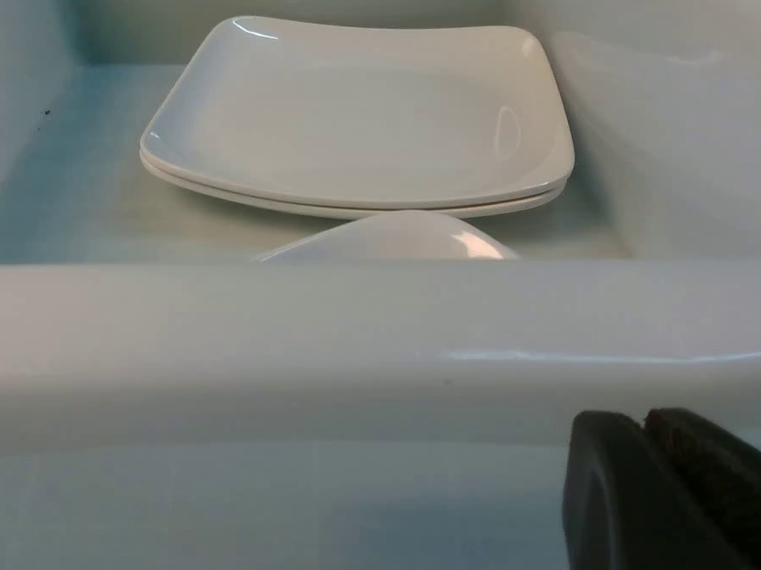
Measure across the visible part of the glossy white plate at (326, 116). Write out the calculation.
Actual size ≈ 23.0 cm
Opposite edges: (160, 107), (566, 122)
Size in the image = √((566 - 160)² + (122 - 107)²) = 406 px
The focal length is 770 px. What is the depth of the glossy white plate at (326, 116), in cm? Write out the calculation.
Distance = focal length · actual size / size in the image = 770 · 23.0 / 406 = 43.6 cm
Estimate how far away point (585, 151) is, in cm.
44.9
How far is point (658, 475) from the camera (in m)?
0.09
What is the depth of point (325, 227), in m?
0.40
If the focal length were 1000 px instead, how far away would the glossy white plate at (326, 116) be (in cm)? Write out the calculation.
Distance = focal length · actual size / size in the image = 1000 · 23.0 / 406 = 56.7 cm
